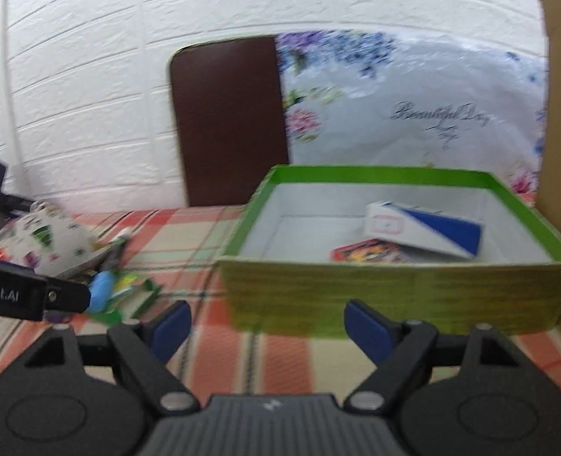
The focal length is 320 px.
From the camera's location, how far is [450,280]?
177mm

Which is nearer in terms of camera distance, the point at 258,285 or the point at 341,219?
the point at 258,285

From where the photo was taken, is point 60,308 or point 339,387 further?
point 339,387

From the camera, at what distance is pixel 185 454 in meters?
0.040

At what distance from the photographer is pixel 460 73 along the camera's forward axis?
1.243 feet

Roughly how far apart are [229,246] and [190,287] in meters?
0.083

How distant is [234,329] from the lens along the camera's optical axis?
0.231 metres

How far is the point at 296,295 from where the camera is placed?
0.663 feet

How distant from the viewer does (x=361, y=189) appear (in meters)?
0.367

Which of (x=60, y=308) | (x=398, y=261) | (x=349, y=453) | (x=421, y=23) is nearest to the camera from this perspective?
(x=349, y=453)

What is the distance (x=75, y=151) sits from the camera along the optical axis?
0.472 meters

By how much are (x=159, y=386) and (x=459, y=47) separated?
0.519 m

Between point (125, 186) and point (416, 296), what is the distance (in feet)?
1.581

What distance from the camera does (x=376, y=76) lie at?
39.2 centimetres

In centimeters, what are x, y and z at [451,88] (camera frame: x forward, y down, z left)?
(38.9, -20.5, -25.3)

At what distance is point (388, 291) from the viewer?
0.188 m

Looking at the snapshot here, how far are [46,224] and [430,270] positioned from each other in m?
0.349

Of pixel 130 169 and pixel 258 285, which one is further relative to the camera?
pixel 130 169

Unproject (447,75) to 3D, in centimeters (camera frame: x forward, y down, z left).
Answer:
(38.2, -22.3, -24.4)

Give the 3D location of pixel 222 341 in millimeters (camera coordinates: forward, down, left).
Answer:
(221, 83, 42)

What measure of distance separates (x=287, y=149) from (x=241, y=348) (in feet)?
0.997

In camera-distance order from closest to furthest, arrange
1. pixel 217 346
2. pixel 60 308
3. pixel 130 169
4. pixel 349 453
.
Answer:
pixel 349 453 < pixel 60 308 < pixel 217 346 < pixel 130 169

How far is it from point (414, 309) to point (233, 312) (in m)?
0.126
